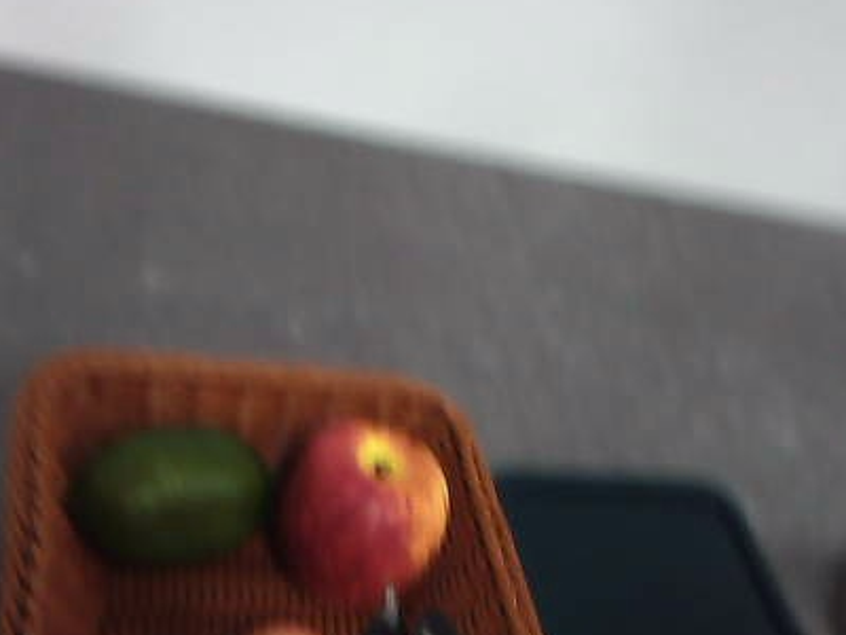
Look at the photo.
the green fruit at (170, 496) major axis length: 7.8 centimeters
